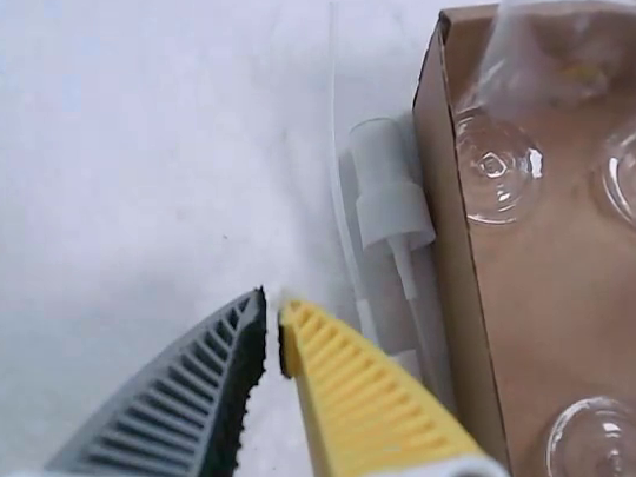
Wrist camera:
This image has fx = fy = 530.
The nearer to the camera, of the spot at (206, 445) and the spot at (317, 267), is the spot at (206, 445).
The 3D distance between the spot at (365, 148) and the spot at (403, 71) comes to 2 inches.
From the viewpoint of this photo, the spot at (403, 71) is 8 inches away.
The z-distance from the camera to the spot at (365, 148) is 7 inches.
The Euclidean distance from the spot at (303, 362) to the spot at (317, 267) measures 3 inches.
